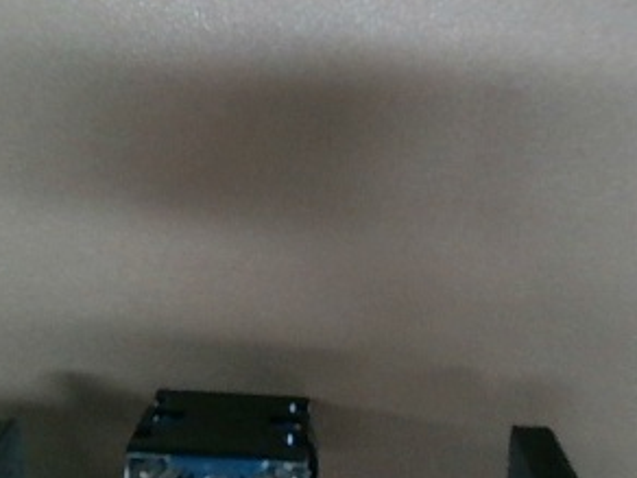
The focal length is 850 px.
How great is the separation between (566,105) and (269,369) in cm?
8.0

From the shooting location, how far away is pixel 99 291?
173 mm

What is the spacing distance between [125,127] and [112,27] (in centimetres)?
2.0

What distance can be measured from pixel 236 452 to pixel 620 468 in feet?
0.270

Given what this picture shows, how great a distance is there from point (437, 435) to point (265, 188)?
0.205ft

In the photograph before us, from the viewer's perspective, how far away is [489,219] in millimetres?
169

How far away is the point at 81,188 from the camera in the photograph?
0.551 ft

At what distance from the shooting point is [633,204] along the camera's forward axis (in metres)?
0.169

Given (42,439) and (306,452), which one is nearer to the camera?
(306,452)

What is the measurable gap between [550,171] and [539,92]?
0.62 inches

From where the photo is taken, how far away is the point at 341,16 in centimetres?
16.0

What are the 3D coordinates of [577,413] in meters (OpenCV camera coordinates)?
(0.053, 0.036, 0.179)

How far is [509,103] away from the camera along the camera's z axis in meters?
0.164

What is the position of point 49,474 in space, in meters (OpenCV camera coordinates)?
(-0.056, 0.048, 0.182)

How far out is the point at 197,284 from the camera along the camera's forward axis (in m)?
0.172

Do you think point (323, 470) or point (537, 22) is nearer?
point (537, 22)

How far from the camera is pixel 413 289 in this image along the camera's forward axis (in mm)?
173

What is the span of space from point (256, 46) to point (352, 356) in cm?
6.5

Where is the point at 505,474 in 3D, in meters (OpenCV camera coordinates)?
(0.039, 0.049, 0.182)

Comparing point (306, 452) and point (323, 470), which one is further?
point (323, 470)

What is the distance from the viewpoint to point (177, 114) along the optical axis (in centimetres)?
16.5
